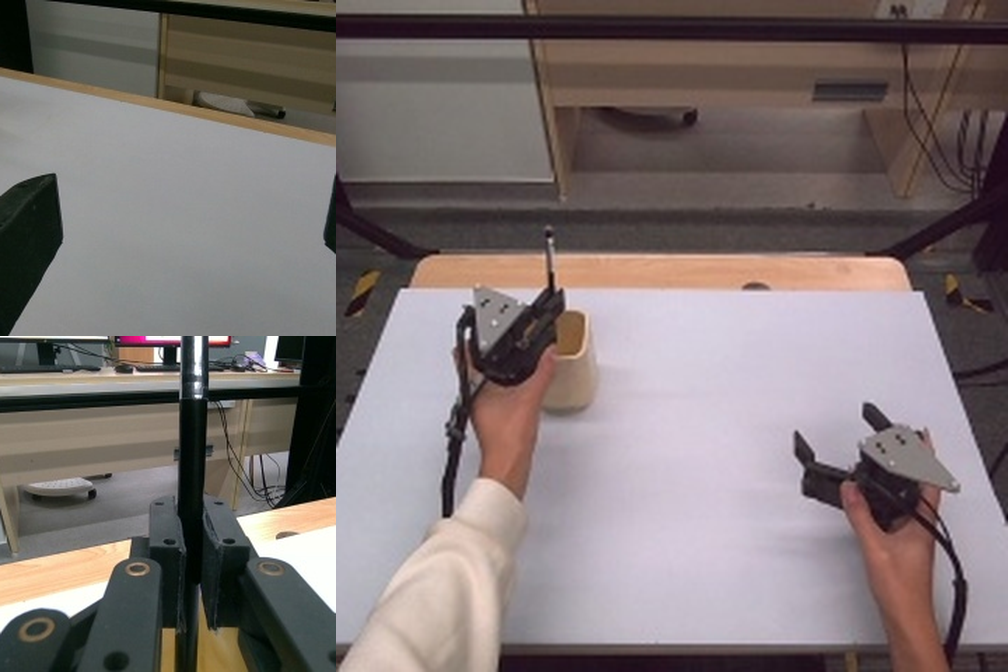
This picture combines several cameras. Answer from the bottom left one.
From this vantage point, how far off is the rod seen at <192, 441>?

Maybe 9 centimeters.

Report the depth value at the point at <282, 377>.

Roughly 149 centimeters.

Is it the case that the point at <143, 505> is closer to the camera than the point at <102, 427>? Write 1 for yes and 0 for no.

0

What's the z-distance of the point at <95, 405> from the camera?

Its depth is about 92 centimeters.

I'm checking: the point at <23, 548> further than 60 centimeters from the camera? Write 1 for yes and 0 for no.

1

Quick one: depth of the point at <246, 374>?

The camera is 145 centimeters from the point at <246, 374>.

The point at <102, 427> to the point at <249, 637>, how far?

They're about 130 centimeters apart.

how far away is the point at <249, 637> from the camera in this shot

Around 7 centimeters.

